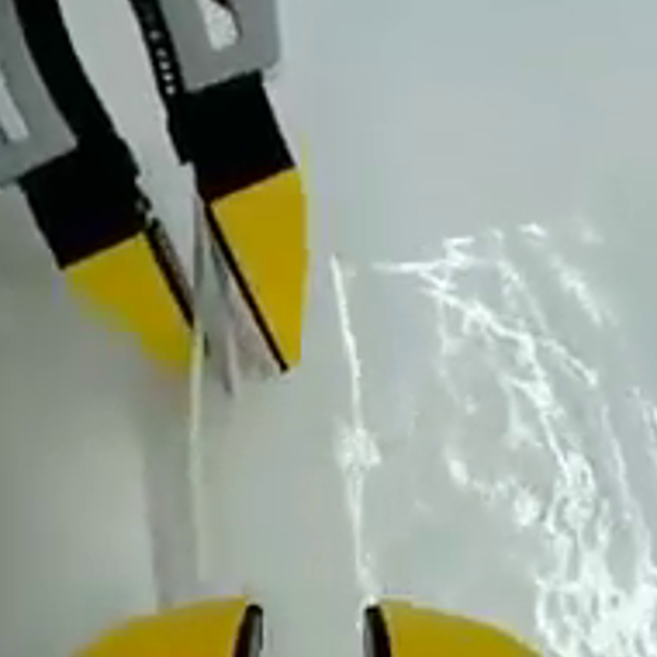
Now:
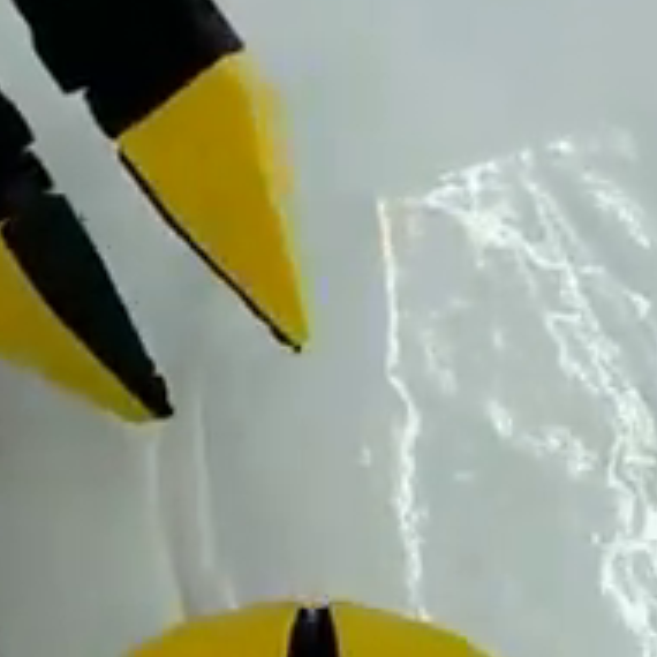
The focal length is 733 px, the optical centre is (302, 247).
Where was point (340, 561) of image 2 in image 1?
[300, 579]
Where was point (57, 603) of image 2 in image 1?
[38, 585]
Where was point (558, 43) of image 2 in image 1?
[545, 135]
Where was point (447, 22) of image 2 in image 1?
[447, 104]
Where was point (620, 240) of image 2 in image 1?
[577, 318]
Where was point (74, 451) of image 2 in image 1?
[68, 450]
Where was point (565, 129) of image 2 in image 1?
[542, 214]
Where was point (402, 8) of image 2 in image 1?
[407, 86]
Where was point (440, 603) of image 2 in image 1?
hidden
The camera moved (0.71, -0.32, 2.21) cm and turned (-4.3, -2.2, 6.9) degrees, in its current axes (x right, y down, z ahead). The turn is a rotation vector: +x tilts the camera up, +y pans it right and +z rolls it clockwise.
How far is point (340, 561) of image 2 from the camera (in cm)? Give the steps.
Same point in image 1: (300, 579)
Lens distortion: too large to triangulate
Estimated depth: about 15.3 cm
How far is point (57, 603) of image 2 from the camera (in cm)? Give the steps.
Same point in image 1: (38, 585)
Lens distortion: too large to triangulate
Estimated depth: about 15.3 cm
